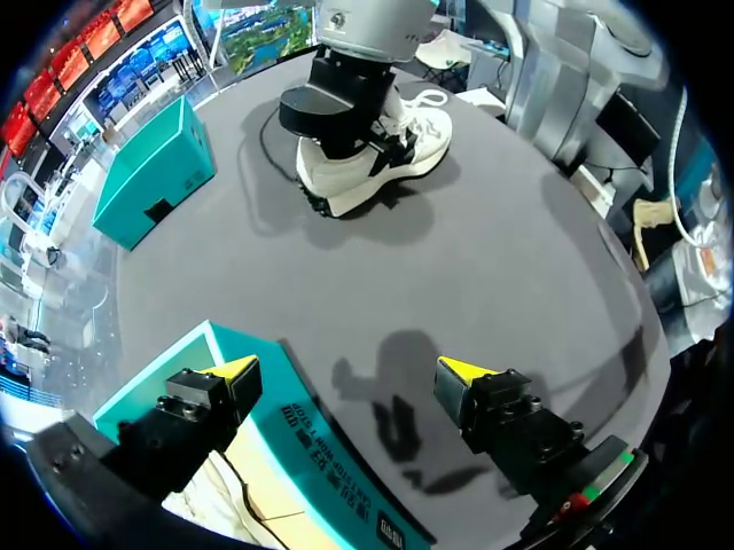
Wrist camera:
Q: In this picture, how far from the camera is the point at (307, 421)? Use inches. Number only.
A: 8.0
Q: Find the distance between the point at (290, 143) and the camera. Use inches. Number only.
A: 17.0
Q: How far is the point at (341, 190) away from the point at (307, 421)? Use inches. Number only.
A: 11.1
Q: What's the z-distance of the point at (294, 115) from the camera? Use inches. Number only.
A: 6.8
Q: How far into the scene is the point at (341, 190), counting from the camera? Use inches. Number only.
A: 12.3
